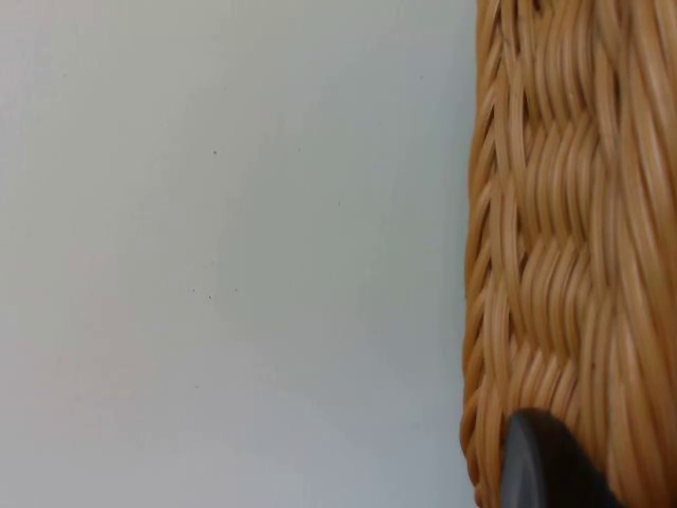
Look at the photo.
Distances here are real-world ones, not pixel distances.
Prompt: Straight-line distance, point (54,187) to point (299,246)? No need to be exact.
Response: About 0.10 m.

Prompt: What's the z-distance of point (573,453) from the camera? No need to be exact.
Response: About 0.10 m.

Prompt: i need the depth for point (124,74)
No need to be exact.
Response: About 0.26 m.

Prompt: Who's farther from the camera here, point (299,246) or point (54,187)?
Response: Point (299,246).

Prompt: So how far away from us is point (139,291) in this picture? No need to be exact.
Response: About 0.26 m.

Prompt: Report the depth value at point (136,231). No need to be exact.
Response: About 0.26 m.

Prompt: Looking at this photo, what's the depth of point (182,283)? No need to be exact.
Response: About 0.27 m.

